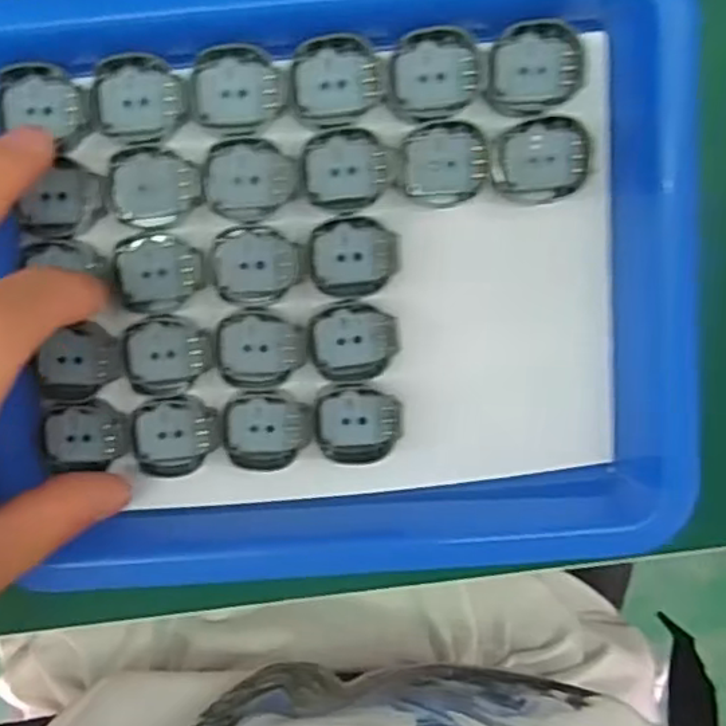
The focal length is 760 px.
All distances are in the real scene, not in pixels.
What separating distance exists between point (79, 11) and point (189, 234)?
71 millimetres

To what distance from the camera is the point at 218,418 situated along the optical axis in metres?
0.239

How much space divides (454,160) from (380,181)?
2.3cm

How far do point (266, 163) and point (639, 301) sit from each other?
12.3 centimetres

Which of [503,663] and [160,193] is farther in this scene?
[503,663]

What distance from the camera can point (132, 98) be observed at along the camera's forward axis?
22.0 centimetres

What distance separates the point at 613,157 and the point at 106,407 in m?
0.177

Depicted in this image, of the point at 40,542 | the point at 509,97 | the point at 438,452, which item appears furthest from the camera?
the point at 438,452

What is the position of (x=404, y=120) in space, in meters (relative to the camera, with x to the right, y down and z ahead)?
(0.012, -0.073, 0.230)

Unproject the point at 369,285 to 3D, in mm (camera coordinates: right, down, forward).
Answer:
(1, -25, 238)

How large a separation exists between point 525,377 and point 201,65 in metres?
0.143

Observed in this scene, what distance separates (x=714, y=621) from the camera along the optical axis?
1118mm

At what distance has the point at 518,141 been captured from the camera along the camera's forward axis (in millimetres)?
234

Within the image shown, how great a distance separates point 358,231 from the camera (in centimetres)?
23.5

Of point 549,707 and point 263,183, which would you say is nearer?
point 263,183

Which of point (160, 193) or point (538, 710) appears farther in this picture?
point (538, 710)

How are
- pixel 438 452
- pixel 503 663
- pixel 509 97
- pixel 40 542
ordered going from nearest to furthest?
pixel 40 542 → pixel 509 97 → pixel 438 452 → pixel 503 663

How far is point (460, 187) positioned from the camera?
0.235 meters

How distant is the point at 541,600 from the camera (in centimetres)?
35.8

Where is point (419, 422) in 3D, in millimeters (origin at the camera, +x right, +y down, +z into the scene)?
(18, 19, 259)

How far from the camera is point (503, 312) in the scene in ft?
0.839

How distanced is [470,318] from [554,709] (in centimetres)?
14.3

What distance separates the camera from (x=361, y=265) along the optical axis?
23.7 centimetres
